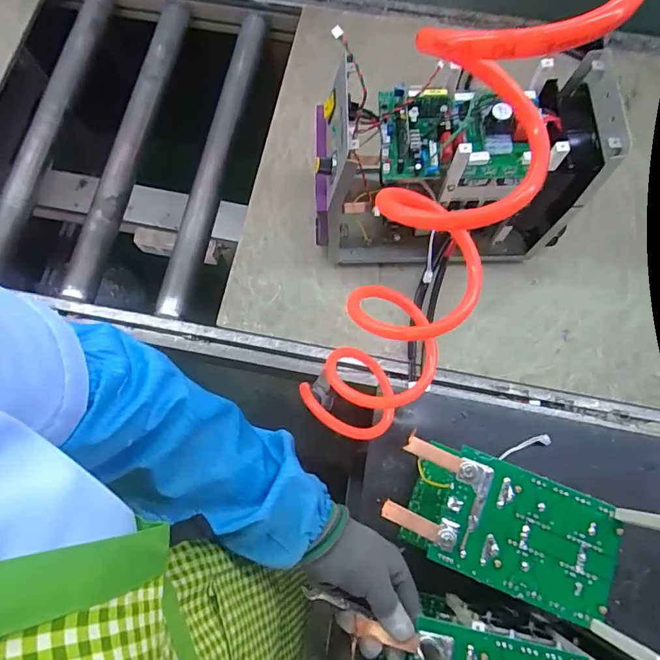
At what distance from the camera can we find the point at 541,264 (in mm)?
670

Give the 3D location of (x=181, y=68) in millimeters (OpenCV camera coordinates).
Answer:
(-351, -617, 1096)

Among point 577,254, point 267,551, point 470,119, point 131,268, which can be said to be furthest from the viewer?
point 131,268

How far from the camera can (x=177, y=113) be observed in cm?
121.2

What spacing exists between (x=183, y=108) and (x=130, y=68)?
191 millimetres

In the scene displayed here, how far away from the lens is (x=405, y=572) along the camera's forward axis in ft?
1.431

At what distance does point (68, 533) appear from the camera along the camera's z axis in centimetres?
17.7

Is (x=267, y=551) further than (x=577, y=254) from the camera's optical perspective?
No

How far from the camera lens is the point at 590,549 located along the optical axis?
43.7 centimetres

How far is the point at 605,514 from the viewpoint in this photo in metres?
0.446

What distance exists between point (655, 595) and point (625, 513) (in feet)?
0.686

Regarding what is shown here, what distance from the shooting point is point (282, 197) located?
2.337ft

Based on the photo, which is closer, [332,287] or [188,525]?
[188,525]

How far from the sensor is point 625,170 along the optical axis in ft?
2.363

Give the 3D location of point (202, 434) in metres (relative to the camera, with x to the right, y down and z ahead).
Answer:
(-0.098, 0.080, 0.356)

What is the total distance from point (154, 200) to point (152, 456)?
735 millimetres

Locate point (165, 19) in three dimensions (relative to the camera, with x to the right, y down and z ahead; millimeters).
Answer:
(-308, -580, 866)

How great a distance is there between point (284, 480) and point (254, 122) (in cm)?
123.0

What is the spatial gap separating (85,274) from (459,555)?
0.629m

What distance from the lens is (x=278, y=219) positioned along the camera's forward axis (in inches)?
27.51

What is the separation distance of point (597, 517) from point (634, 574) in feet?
0.575

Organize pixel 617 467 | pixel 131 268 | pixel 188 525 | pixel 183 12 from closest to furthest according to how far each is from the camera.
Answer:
pixel 188 525 < pixel 617 467 < pixel 183 12 < pixel 131 268

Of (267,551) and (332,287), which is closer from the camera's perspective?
(267,551)
